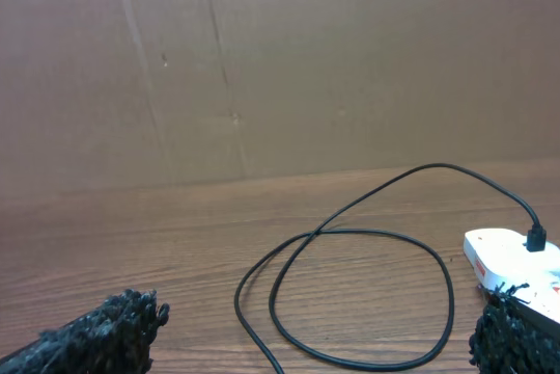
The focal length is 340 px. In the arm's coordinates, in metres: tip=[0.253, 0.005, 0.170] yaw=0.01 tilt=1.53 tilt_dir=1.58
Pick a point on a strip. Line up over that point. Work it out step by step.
Strip: pixel (511, 262)
Spot straight below the gripper: below the image
Offset right in the image ≈ 0.153 m
Offset up in the image ≈ 0.161 m
Image right, in the arm's axes = (cos(yaw), sin(yaw)) = (cos(0.01), sin(0.01)) = (1.000, 0.010)
Image up, in the arm's axes = (-sin(yaw), cos(yaw)) = (-0.010, 1.000)
Move = offset right * image right + offset up * image up = 0.153 * (1.000, 0.010) + 0.161 * (-0.010, 1.000) = (0.151, 0.163) m
Goal = tip + move = (0.253, 0.005) + (0.151, 0.163) = (0.404, 0.168) m
Distance to move = sqrt(0.151^2 + 0.163^2) = 0.222 m
Lined up before moving (within 0.02 m)? 0.222 >= 0.02, so no
